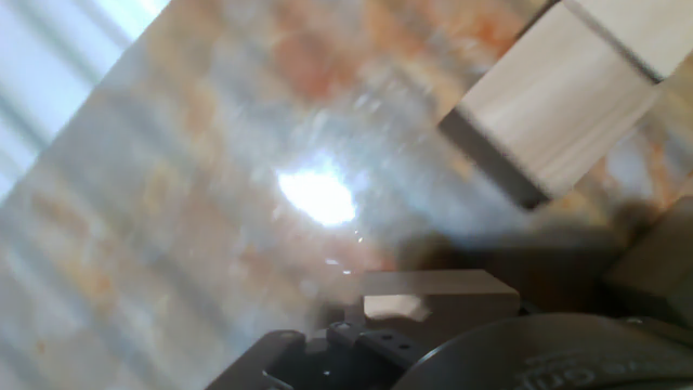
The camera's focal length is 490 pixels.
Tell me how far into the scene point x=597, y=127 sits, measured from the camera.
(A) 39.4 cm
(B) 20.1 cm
(B)
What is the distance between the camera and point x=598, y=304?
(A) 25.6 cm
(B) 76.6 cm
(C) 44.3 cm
(A)
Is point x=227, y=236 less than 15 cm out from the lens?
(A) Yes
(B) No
(B)
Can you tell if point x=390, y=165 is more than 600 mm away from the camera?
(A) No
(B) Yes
(A)
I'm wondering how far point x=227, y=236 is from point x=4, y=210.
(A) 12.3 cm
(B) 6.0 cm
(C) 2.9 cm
(A)
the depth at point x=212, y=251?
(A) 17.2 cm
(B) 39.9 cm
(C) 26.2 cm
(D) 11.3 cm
(C)
